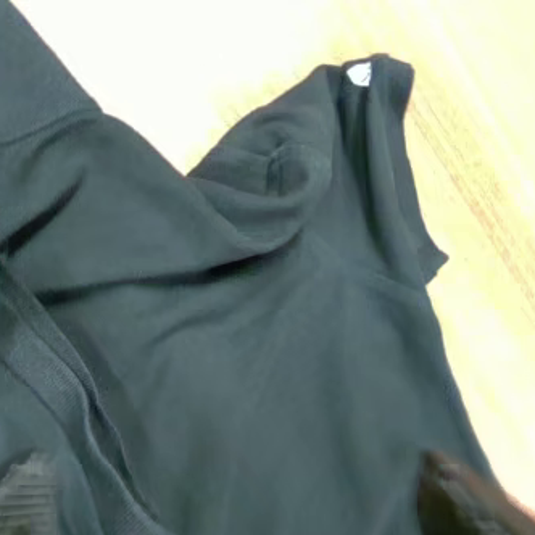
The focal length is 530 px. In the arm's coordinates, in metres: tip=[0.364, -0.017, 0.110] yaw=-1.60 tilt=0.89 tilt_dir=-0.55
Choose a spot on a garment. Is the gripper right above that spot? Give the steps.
Garment: at (8, 295)
Going straight down, the gripper lands at: (81, 459)
Offset right in the image ~ -0.030 m
Offset up in the image ~ 0.049 m
Image right, in the arm's axes = (cos(yaw), sin(yaw)) = (cos(-1.60), sin(-1.60)) = (-0.029, -1.000)
Image up, in the arm's axes = (-sin(yaw), cos(yaw)) = (1.000, -0.029)
Move = offset right * image right + offset up * image up = -0.030 * (-0.029, -1.000) + 0.049 * (1.000, -0.029) = (0.050, 0.029) m
New position = tip + move = (0.364, -0.017) + (0.050, 0.029) = (0.414, 0.012) m
Distance to move = sqrt(0.050**2 + 0.029**2) = 0.058 m
Lined up (within 0.02 m)? 0.058 >= 0.02, so no
